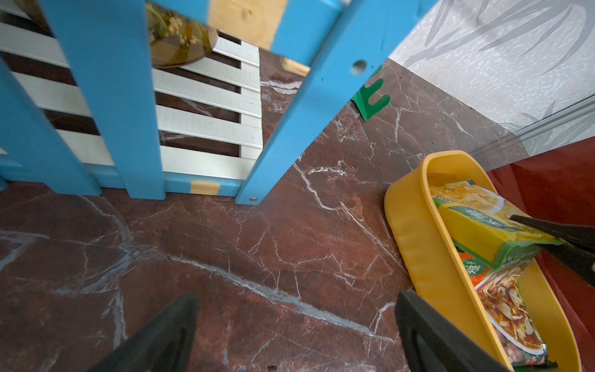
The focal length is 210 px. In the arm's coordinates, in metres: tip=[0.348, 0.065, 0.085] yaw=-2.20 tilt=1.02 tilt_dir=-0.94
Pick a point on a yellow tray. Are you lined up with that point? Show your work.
Yellow tray: pixel (441, 279)
Where the gripper would land if lowered vertically: (251, 301)
Gap right in the image ≈ 0.170 m
Gap up in the image ≈ 0.018 m
Image right, in the arm's axes = (cos(yaw), sin(yaw)) = (cos(-2.20), sin(-2.20)) = (-0.589, -0.808)
Image up, in the arm's axes = (-sin(yaw), cos(yaw)) = (0.808, -0.589)
Move = gap right · image right + gap up · image up = 0.170 · (-0.589, -0.808) + 0.018 · (0.808, -0.589) = (-0.086, -0.148) m
New position = tip + move = (0.348, 0.065) + (-0.086, -0.148) = (0.262, -0.083) m
Distance to move = √((-0.086)² + (-0.148)²) = 0.171 m
Lined up (within 0.02 m)? 0.171 ≥ 0.02, so no
